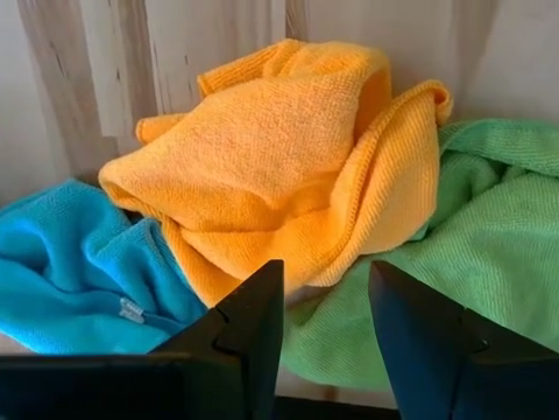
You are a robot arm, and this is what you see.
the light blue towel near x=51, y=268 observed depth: 28.0 centimetres
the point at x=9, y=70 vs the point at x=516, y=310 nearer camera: The point at x=516, y=310
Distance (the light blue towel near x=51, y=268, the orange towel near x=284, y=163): 19.7 centimetres
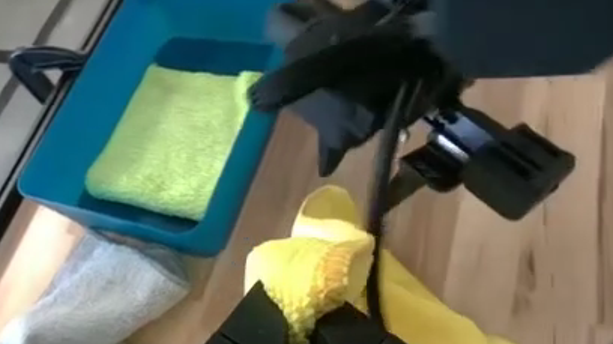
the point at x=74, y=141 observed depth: 43.4 centimetres
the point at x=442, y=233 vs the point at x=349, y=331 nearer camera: The point at x=349, y=331
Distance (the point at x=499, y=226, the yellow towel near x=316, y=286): 31.3 centimetres
